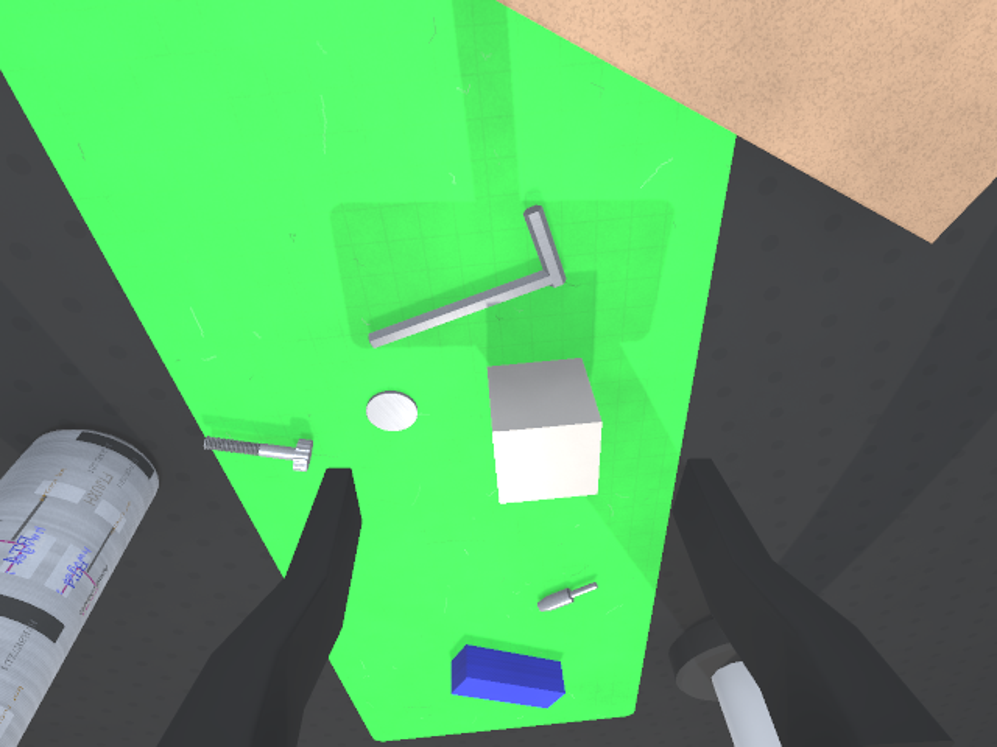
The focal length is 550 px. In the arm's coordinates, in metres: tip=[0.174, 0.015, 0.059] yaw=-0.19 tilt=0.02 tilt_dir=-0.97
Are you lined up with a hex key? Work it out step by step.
Hex key: pixel (489, 296)
Where the gripper would land: (493, 271)
Error right in the image ≈ -0.002 m
Error up in the image ≈ -0.007 m
Image right, in the arm's axes = (cos(yaw), sin(yaw)) = (cos(-0.19), sin(-0.19)) = (0.982, -0.189)
Image up, in the arm's axes = (-sin(yaw), cos(yaw)) = (0.189, 0.982)
Move = error right × image right + error up × image up = -0.002 × (0.982, -0.189) + (-0.007) × (0.189, 0.982) = (-0.003, -0.006) m
New position = tip + move = (0.174, 0.015) + (-0.003, -0.006) = (0.171, 0.009) m
Distance to move = √((-0.003)² + (-0.006)²) = 0.007 m
Lined up (within 0.02 m)? 0.007 < 0.02, so yes
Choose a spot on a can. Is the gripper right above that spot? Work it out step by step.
Can: pixel (59, 553)
Where the gripper would land: (493, 271)
Error right in the image ≈ -0.160 m
Error up in the image ≈ -0.081 m
Image right, in the arm's axes = (cos(yaw), sin(yaw)) = (cos(-0.19), sin(-0.19)) = (0.982, -0.189)
Image up, in the arm's axes = (-sin(yaw), cos(yaw)) = (0.189, 0.982)
Move = error right × image right + error up × image up = -0.160 × (0.982, -0.189) + (-0.081) × (0.189, 0.982) = (-0.172, -0.049) m
New position = tip + move = (0.174, 0.015) + (-0.172, -0.049) = (0.002, -0.034) m
Distance to move = √((-0.172)² + (-0.049)²) = 0.179 m
Lined up (within 0.02 m)? 0.179 ≥ 0.02, so no
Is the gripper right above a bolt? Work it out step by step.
Bolt: pixel (265, 450)
Where the gripper would land: (493, 271)
Error right in the image ≈ -0.101 m
Error up in the image ≈ -0.080 m
Image right, in the arm's axes = (cos(yaw), sin(yaw)) = (cos(-0.19), sin(-0.19)) = (0.982, -0.189)
Image up, in the arm's axes = (-sin(yaw), cos(yaw)) = (0.189, 0.982)
Move = error right × image right + error up × image up = -0.101 × (0.982, -0.189) + (-0.080) × (0.189, 0.982) = (-0.114, -0.059) m
New position = tip + move = (0.174, 0.015) + (-0.114, -0.059) = (0.060, -0.044) m
Distance to move = √((-0.114)² + (-0.059)²) = 0.128 m
Lined up (within 0.02 m)? 0.128 ≥ 0.02, so no
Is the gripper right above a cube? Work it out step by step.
Cube: pixel (544, 430)
Where the gripper would land: (493, 271)
Error right in the image ≈ 0.017 m
Error up in the image ≈ -0.045 m
Image right, in the arm's axes = (cos(yaw), sin(yaw)) = (cos(-0.19), sin(-0.19)) = (0.982, -0.189)
Image up, in the arm's axes = (-sin(yaw), cos(yaw)) = (0.189, 0.982)
Move = error right × image right + error up × image up = 0.017 × (0.982, -0.189) + (-0.045) × (0.189, 0.982) = (0.008, -0.047) m
New position = tip + move = (0.174, 0.015) + (0.008, -0.047) = (0.182, -0.032) m
Distance to move = √(0.008² + (-0.047)²) = 0.048 m
Lined up (within 0.02 m)? 0.048 ≥ 0.02, so no
